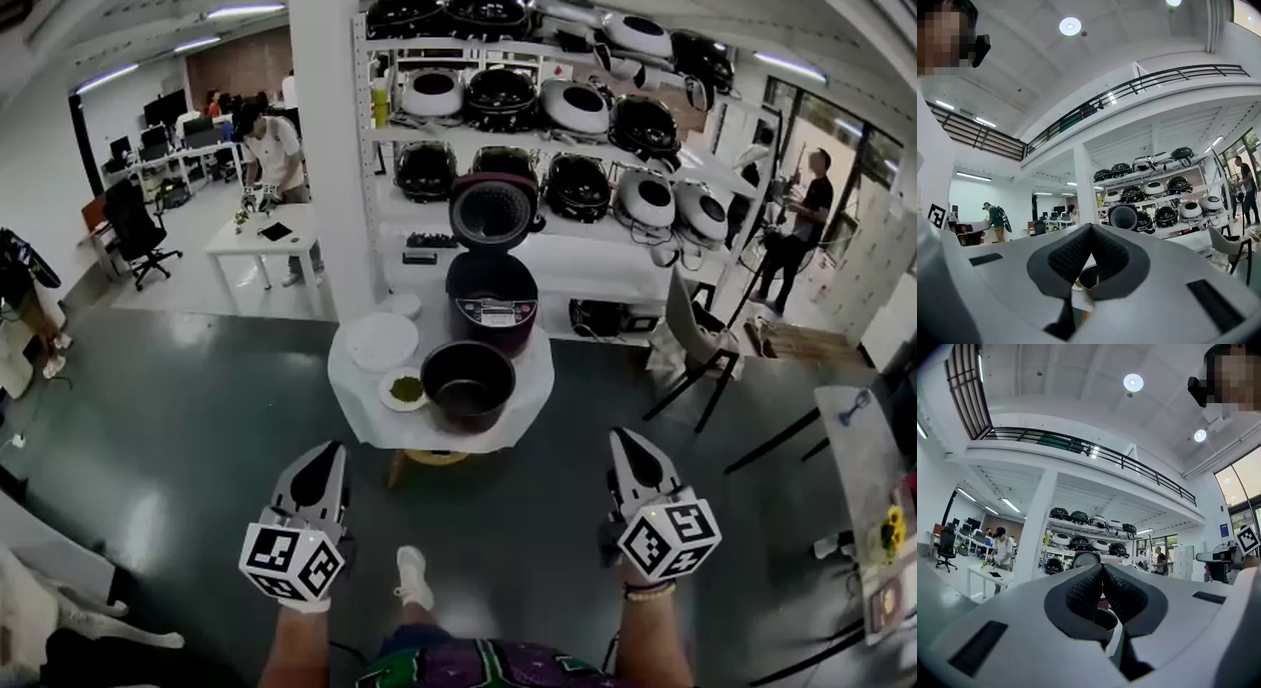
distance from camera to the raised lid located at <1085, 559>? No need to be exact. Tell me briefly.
The depth of the raised lid located at <1085, 559> is 0.9 m.
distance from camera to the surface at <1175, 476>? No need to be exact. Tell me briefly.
The depth of the surface at <1175, 476> is 3.5 m.
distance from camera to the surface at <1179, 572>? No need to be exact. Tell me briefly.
The depth of the surface at <1179, 572> is 3.0 m.
